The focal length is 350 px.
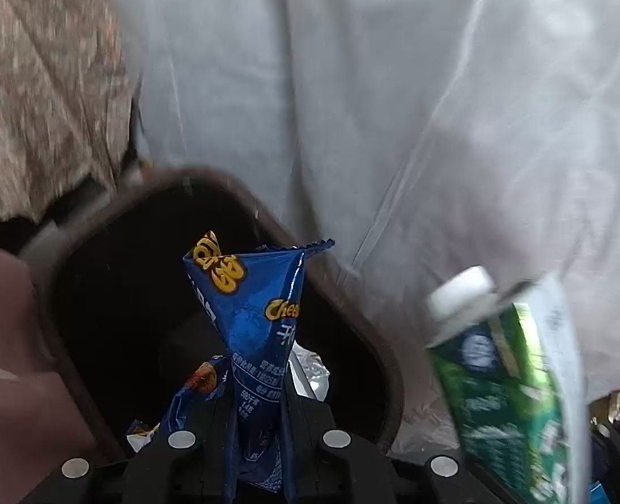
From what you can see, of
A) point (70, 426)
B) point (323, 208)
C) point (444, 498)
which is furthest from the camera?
point (323, 208)

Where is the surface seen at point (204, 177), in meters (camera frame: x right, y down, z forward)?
(-0.091, -0.066, 0.291)

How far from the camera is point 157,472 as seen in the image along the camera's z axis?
0.055 metres

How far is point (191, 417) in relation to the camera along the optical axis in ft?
0.257

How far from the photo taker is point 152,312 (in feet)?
1.285

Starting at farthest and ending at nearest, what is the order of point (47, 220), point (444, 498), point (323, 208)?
point (47, 220)
point (323, 208)
point (444, 498)

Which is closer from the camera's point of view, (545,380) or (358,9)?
(545,380)

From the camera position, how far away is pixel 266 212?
28.0cm

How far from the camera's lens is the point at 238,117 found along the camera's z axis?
1.181 ft

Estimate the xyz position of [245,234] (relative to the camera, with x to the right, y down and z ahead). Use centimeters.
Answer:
(-5.8, -1.6, 31.0)

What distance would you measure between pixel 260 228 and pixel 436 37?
0.197m

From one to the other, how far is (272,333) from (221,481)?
40mm

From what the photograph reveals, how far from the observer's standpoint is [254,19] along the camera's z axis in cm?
26.4

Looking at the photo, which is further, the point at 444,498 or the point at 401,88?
the point at 401,88

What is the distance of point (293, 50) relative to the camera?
0.818 ft

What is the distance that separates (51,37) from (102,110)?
0.714 ft

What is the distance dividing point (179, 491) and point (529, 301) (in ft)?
0.341

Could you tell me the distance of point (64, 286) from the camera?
24.8cm

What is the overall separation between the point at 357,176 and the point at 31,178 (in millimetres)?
604

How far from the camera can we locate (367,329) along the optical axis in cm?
24.5

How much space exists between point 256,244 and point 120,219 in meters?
0.125

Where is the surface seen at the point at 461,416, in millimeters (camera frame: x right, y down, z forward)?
(54, 55, 103)

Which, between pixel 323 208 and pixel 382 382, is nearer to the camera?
pixel 382 382
